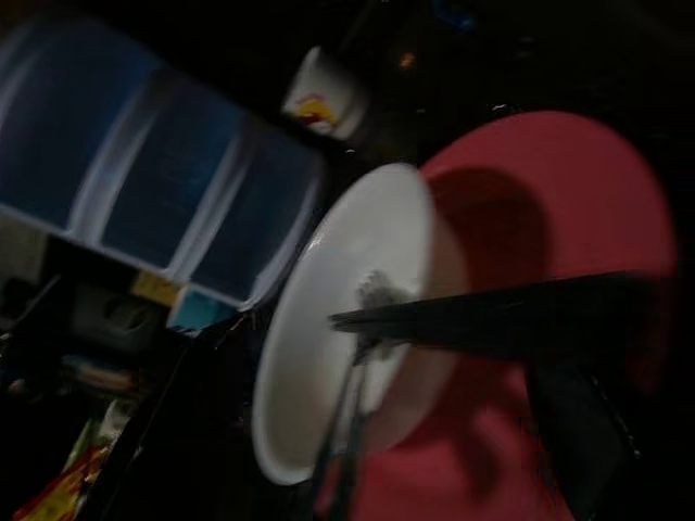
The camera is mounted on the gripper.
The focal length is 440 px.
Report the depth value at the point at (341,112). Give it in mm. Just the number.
506
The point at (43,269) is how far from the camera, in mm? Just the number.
858
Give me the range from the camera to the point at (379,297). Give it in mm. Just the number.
252
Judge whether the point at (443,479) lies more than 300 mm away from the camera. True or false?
false
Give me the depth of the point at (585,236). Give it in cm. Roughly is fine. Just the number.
16
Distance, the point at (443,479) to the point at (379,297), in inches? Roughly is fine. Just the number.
4
